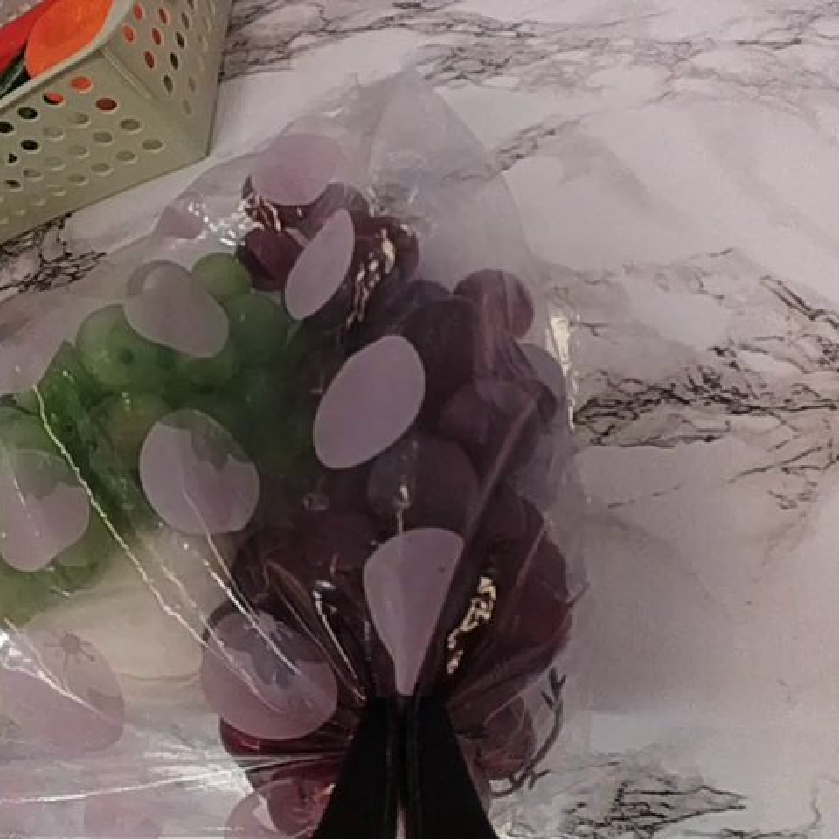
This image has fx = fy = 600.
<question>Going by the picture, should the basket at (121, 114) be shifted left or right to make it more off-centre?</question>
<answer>Left</answer>
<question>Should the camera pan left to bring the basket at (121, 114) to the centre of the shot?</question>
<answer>Yes</answer>
